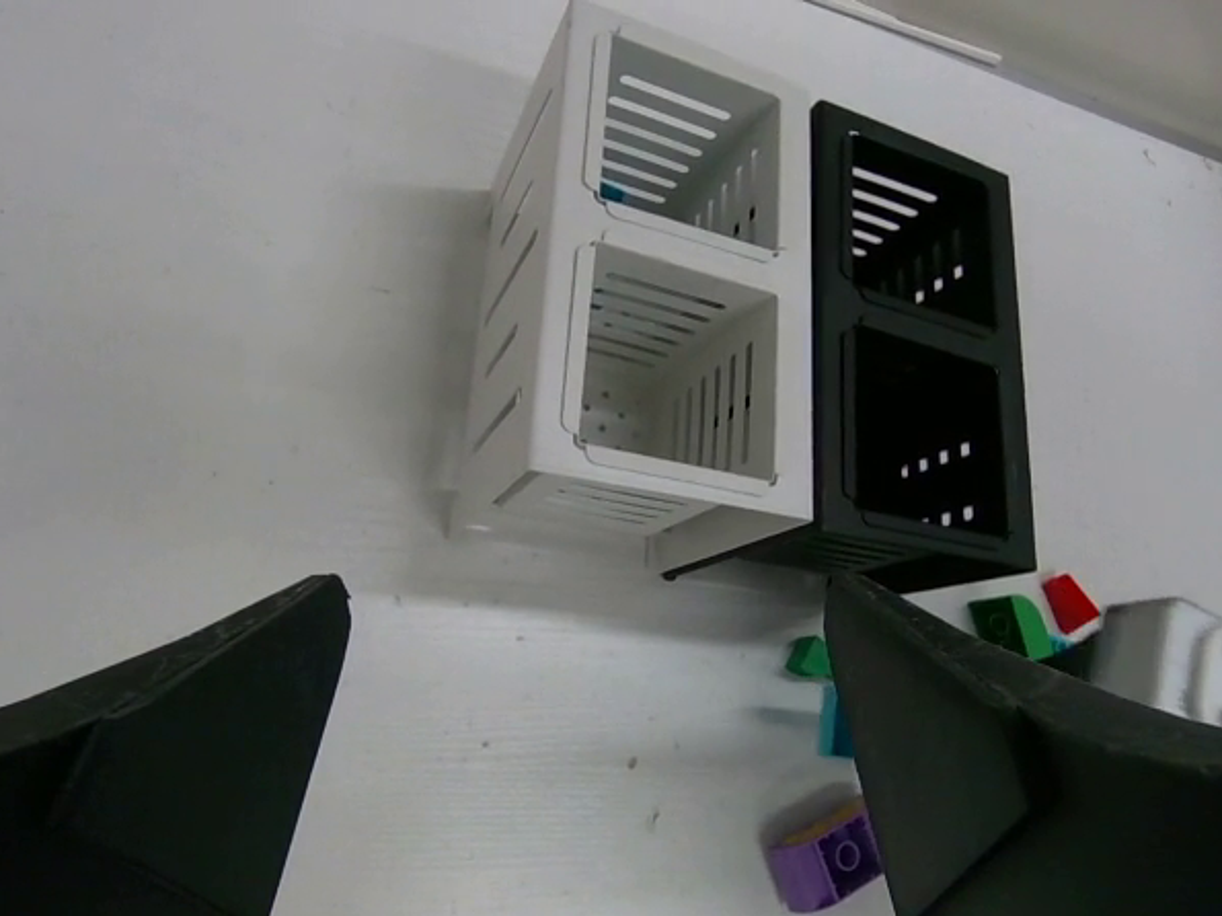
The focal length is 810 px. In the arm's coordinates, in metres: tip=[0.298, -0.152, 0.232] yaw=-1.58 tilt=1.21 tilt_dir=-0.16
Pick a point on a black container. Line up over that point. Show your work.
Black container: pixel (923, 461)
Where the gripper would land: (409, 679)
Error right in the image ≈ 0.217 m
Error up in the image ≈ 0.100 m
Image right, in the arm's axes = (cos(yaw), sin(yaw)) = (cos(-1.58), sin(-1.58)) = (-0.009, -1.000)
Image up, in the arm's axes = (-sin(yaw), cos(yaw)) = (1.000, -0.009)
Move = error right · image right + error up · image up = 0.217 · (-0.009, -1.000) + 0.100 · (1.000, -0.009) = (0.098, -0.218) m
Goal = tip + move = (0.298, -0.152) + (0.098, -0.218) = (0.396, -0.370) m
Distance to move = √(0.098² + (-0.218)²) = 0.239 m
Lined up to begin with (within 0.02 m)? 0.239 ≥ 0.02, so no
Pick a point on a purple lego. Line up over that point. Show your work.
Purple lego: pixel (822, 863)
Where the gripper would land: (409, 679)
Error right in the image ≈ 0.193 m
Error up in the image ≈ -0.081 m
Image right, in the arm's axes = (cos(yaw), sin(yaw)) = (cos(-1.58), sin(-1.58)) = (-0.009, -1.000)
Image up, in the arm's axes = (-sin(yaw), cos(yaw)) = (1.000, -0.009)
Move = error right · image right + error up · image up = 0.193 · (-0.009, -1.000) + (-0.081) · (1.000, -0.009) = (-0.083, -0.192) m
Goal = tip + move = (0.298, -0.152) + (-0.083, -0.192) = (0.215, -0.344) m
Distance to move = √((-0.083)² + (-0.192)²) = 0.209 m
Lined up to begin with (within 0.02 m)? 0.209 ≥ 0.02, so no
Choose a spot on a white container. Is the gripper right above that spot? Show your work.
White container: pixel (639, 395)
Where the gripper would land: (409, 679)
Error right in the image ≈ 0.097 m
Error up in the image ≈ 0.136 m
Image right, in the arm's axes = (cos(yaw), sin(yaw)) = (cos(-1.58), sin(-1.58)) = (-0.009, -1.000)
Image up, in the arm's axes = (-sin(yaw), cos(yaw)) = (1.000, -0.009)
Move = error right · image right + error up · image up = 0.097 · (-0.009, -1.000) + 0.136 · (1.000, -0.009) = (0.135, -0.098) m
Goal = tip + move = (0.298, -0.152) + (0.135, -0.098) = (0.433, -0.250) m
Distance to move = √(0.135² + (-0.098)²) = 0.167 m
Lined up (within 0.02 m)? 0.167 ≥ 0.02, so no
